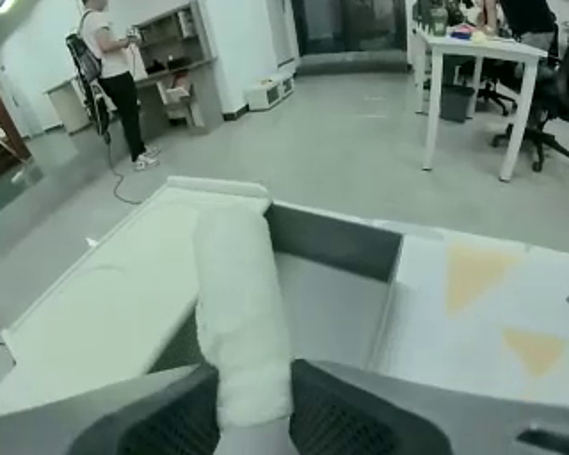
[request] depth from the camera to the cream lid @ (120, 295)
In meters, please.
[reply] 0.19 metres
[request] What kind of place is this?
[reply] It is an indoor room that looks like an office or lab, with a smooth grey floor.
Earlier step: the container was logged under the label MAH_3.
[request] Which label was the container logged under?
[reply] MAH_3
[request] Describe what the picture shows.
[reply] A gripper holds a soft, whitish, roll-shaped object over an open container, with people and furniture in the background.
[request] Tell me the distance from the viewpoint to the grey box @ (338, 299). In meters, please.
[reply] 0.25 metres
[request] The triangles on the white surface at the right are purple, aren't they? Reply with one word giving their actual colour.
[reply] Yellow
